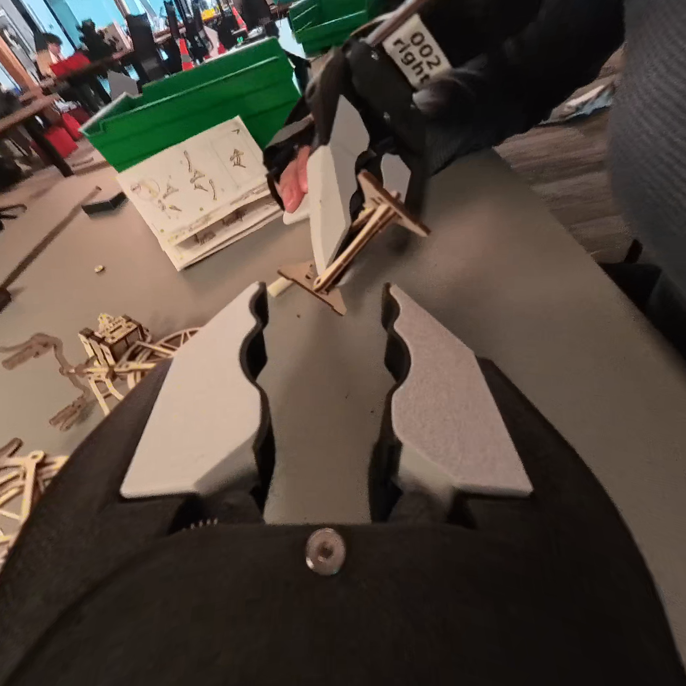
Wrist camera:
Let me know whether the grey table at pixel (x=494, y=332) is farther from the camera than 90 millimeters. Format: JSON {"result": true}
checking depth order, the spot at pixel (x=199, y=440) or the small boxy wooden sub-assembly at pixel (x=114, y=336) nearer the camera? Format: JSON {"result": "spot at pixel (x=199, y=440)"}
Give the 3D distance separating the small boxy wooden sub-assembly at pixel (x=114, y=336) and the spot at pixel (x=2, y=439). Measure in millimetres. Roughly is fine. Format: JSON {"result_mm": 120}
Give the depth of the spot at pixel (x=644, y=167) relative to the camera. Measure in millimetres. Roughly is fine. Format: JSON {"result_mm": 171}
